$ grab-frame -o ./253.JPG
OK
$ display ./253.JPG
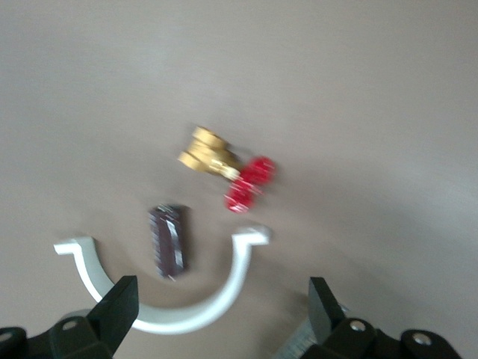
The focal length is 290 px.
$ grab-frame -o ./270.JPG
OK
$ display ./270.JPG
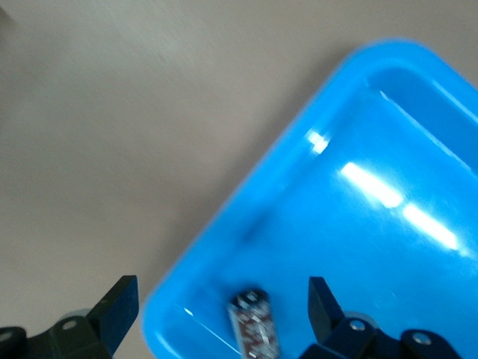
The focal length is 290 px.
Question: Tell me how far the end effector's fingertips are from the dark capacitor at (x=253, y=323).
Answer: Roughly 2.0 inches.

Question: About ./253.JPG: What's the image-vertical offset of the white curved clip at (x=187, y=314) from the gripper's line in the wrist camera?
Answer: Down by 2.9 inches.

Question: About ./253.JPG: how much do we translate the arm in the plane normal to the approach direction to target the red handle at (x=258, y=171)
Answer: Right by 0.9 inches, up by 2.6 inches.

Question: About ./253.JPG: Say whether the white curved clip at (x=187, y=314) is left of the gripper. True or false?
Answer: True.

